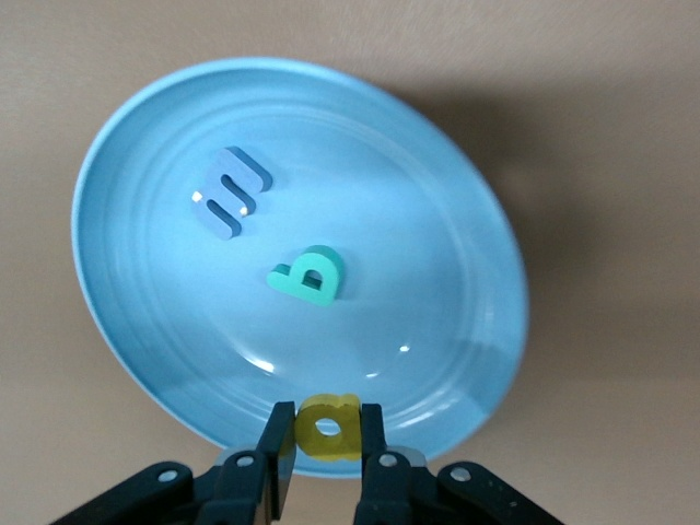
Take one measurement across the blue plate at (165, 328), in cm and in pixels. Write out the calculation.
Real size ≈ 18.4 cm
Edges: (72, 243), (523, 268)
Size in the image = √((523 − 72)² + (268 − 243)²) = 452 px
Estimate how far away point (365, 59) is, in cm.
15.4
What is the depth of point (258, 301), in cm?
20.1
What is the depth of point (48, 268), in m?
0.229
